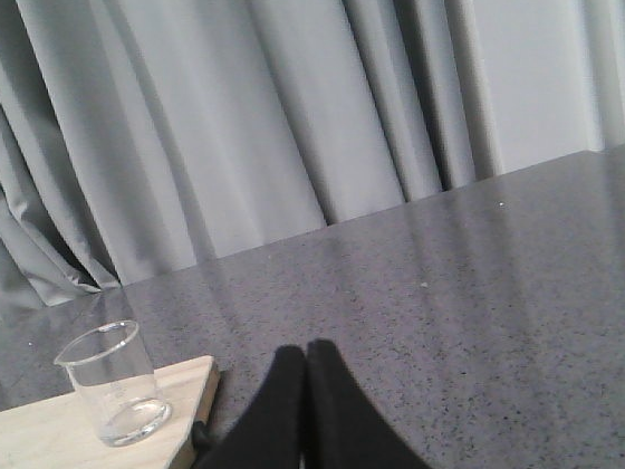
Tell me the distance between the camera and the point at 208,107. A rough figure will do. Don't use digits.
Seven hundred two millimetres.

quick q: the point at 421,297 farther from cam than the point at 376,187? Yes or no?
No.

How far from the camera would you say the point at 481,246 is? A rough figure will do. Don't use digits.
Five hundred sixteen millimetres.

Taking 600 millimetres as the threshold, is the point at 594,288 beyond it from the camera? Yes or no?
No.

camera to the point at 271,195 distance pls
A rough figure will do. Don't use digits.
Seven hundred twenty-nine millimetres.

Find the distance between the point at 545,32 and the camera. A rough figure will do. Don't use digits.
Six hundred eighty-eight millimetres.

